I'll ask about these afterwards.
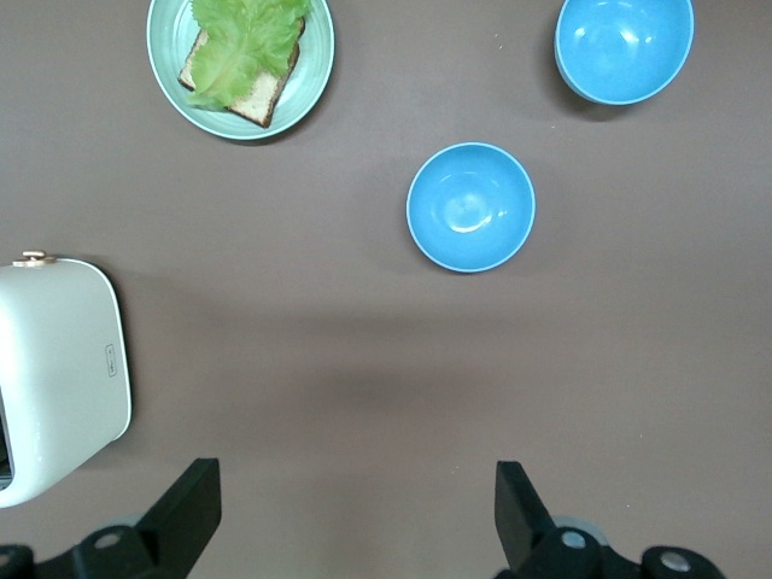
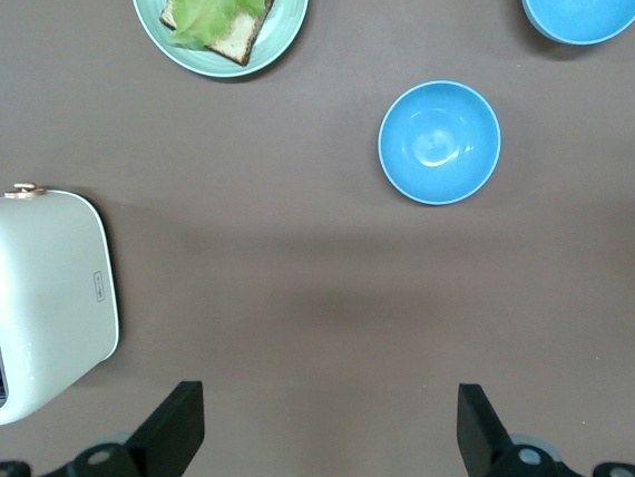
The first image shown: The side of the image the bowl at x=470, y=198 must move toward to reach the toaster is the left.
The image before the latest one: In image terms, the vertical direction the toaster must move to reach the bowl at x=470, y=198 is up.
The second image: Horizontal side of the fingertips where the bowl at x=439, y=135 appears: right
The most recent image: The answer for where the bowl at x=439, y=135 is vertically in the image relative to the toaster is up.
